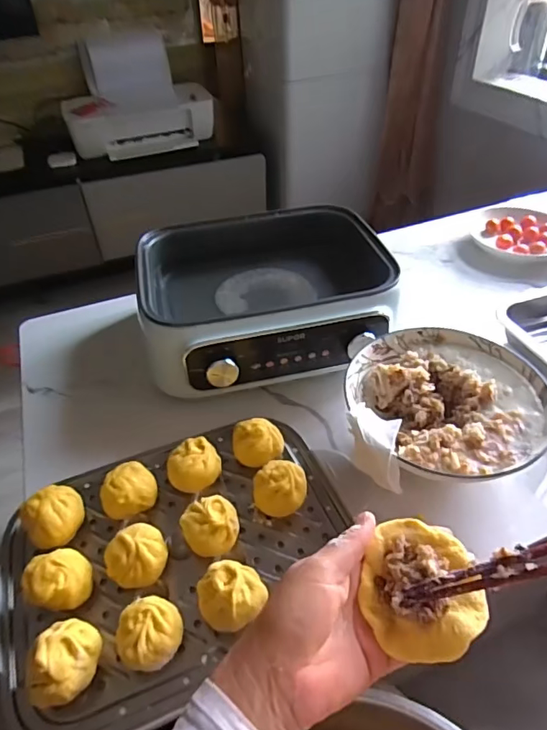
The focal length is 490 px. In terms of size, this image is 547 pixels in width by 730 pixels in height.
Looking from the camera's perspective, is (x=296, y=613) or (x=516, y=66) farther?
(x=516, y=66)

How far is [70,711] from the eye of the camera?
0.367m

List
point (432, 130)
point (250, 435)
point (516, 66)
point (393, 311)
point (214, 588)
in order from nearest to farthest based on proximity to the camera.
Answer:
1. point (214, 588)
2. point (250, 435)
3. point (393, 311)
4. point (516, 66)
5. point (432, 130)

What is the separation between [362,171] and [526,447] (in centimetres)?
130.3

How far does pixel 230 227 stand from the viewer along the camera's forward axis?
69.5 centimetres

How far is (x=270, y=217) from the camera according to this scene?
70.8 cm

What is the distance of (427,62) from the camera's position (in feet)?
4.398

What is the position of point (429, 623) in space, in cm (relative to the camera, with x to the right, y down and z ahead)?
(9.3, 15.5, 29.2)

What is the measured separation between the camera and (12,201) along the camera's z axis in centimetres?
138.9

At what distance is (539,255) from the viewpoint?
808 mm

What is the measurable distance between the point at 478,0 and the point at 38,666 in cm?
156.5

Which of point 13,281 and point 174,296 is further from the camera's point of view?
point 13,281

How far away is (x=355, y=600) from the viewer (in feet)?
1.042

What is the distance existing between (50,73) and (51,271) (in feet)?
1.889

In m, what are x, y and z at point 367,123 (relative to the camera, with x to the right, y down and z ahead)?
(0.288, -0.738, 1.487)

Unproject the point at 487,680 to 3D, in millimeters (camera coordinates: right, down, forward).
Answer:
(340, 500, 771)

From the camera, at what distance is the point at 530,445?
452 mm

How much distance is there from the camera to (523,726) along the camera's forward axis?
0.726 m

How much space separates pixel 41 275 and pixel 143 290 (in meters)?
1.137

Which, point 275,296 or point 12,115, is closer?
point 275,296

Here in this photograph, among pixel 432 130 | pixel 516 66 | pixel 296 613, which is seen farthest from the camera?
pixel 432 130

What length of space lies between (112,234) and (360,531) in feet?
4.488

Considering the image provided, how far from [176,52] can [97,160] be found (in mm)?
466
